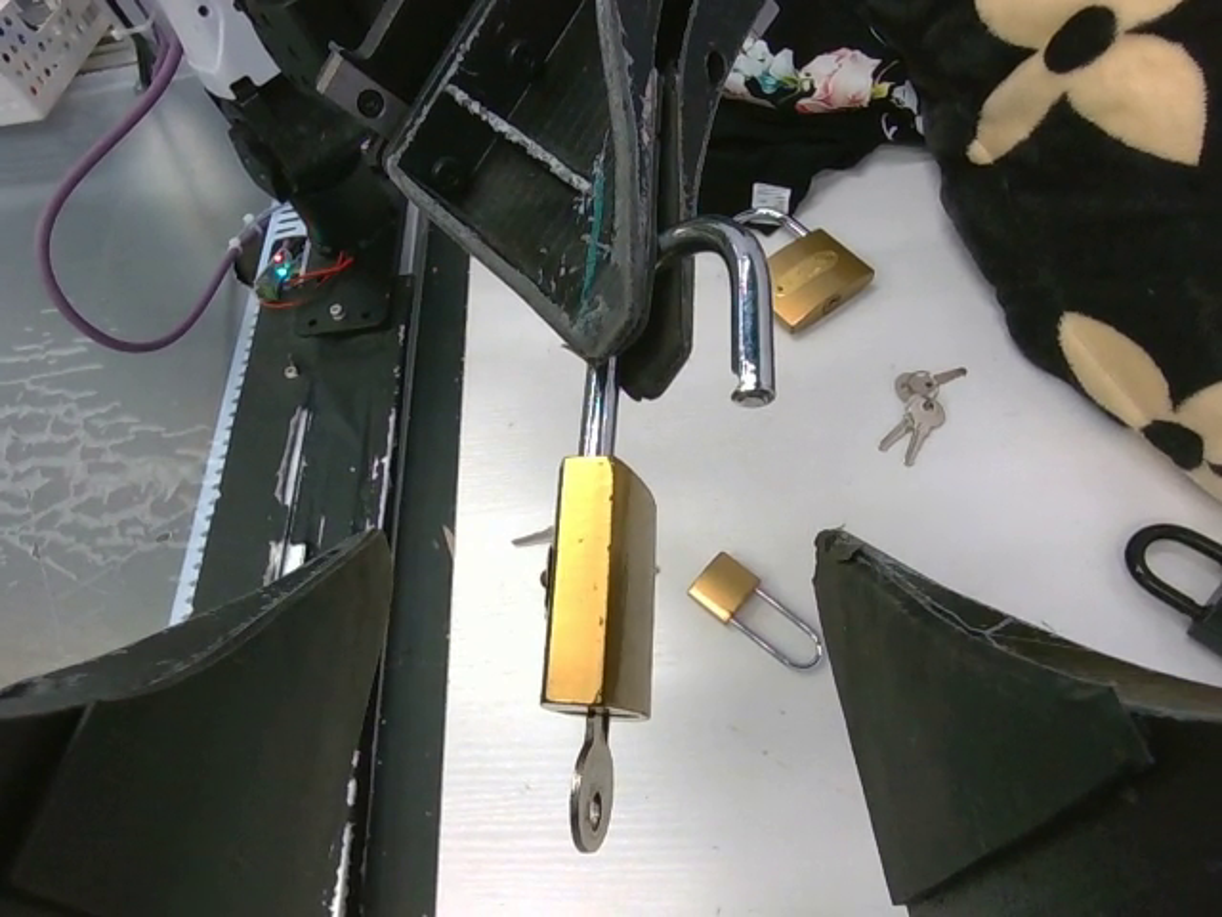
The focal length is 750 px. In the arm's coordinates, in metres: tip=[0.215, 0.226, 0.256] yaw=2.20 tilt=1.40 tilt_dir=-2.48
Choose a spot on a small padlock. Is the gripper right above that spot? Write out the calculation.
Small padlock: pixel (604, 549)
Spot straight below the gripper: (601, 545)
Offset right in the picture ≈ 0.004 m
Offset up in the picture ≈ -0.014 m
Picture right, in the arm's axes = (cos(yaw), sin(yaw)) = (cos(2.20), sin(2.20)) = (-0.589, 0.808)
Picture up, in the arm's axes = (-sin(yaw), cos(yaw)) = (-0.808, -0.589)
Move = offset right × picture right + offset up × picture up = 0.004 × (-0.589, 0.808) + (-0.014) × (-0.808, -0.589) = (0.009, 0.011) m
New position = tip + move = (0.215, 0.226) + (0.009, 0.011) = (0.224, 0.237) m
Distance to move = √(0.009² + 0.011²) = 0.014 m
Lined up (within 0.02 m)? 0.014 < 0.02, so yes
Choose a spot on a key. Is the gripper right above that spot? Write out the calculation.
Key: pixel (913, 383)
Spot straight below the gripper: (601, 545)
Offset right in the picture ≈ 0.148 m
Offset up in the picture ≈ 0.192 m
Picture right, in the arm's axes = (cos(yaw), sin(yaw)) = (cos(2.20), sin(2.20)) = (-0.589, 0.808)
Picture up, in the arm's axes = (-sin(yaw), cos(yaw)) = (-0.808, -0.589)
Move = offset right × picture right + offset up × picture up = 0.148 × (-0.589, 0.808) + 0.192 × (-0.808, -0.589) = (-0.242, 0.006) m
New position = tip + move = (0.215, 0.226) + (-0.242, 0.006) = (-0.027, 0.232) m
Distance to move = √((-0.242)² + 0.006²) = 0.242 m
Lined up (within 0.02 m)? 0.242 ≥ 0.02, so no
